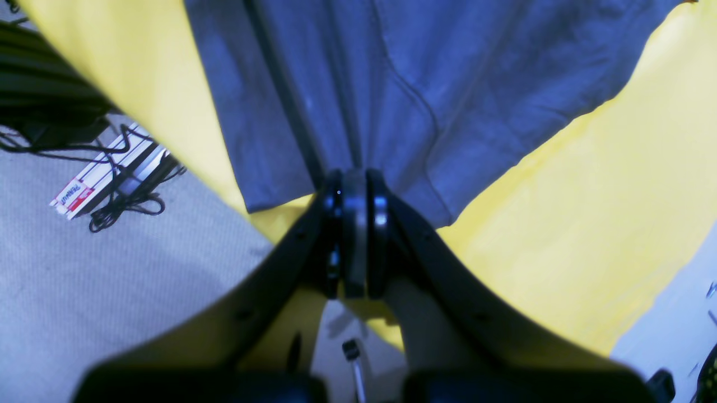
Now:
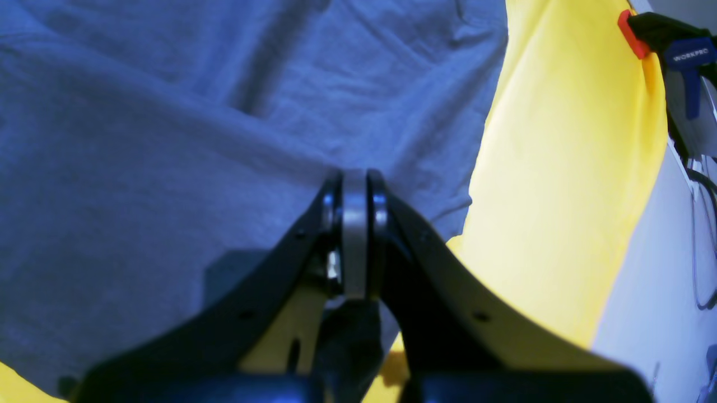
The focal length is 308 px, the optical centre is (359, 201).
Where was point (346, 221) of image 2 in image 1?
moved
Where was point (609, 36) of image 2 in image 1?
out of view
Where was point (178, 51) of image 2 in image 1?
out of view
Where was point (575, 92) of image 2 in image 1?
out of view
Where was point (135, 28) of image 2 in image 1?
out of view
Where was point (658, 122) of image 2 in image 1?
out of view
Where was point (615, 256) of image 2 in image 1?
out of view
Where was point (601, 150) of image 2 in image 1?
out of view
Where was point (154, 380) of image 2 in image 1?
on the gripper
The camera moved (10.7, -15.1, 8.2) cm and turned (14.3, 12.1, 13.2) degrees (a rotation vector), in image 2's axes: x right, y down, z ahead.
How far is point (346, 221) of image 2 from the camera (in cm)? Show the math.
In image 1: it moved, so can't triangulate
Estimated depth ≈ 9.1 cm
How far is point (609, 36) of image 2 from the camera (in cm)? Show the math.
In image 1: out of view, so can't triangulate
Estimated depth ≈ 32.7 cm
